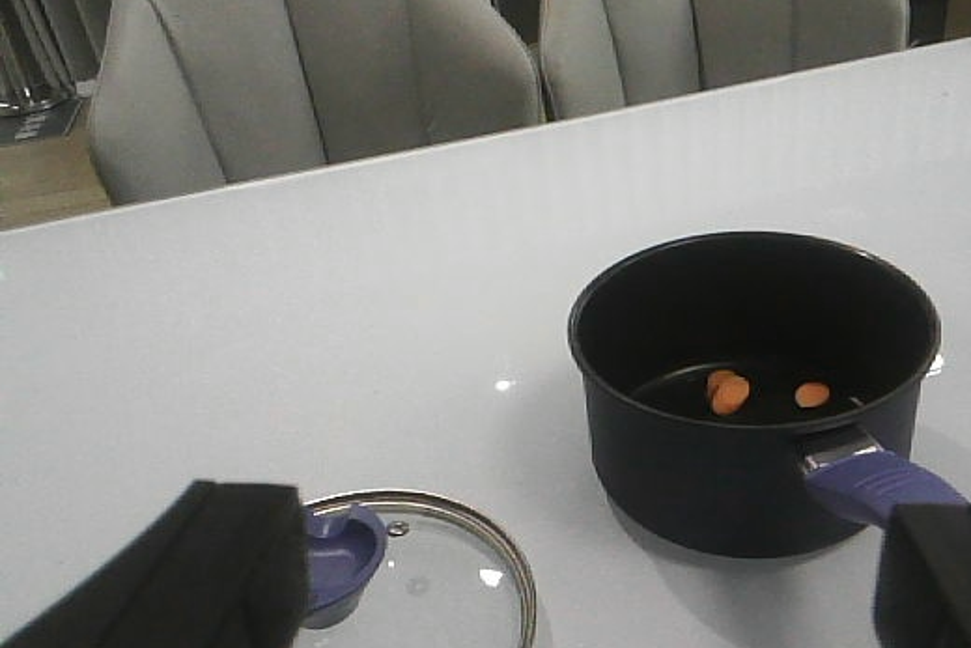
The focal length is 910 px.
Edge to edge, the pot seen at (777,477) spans 0.147 meters.
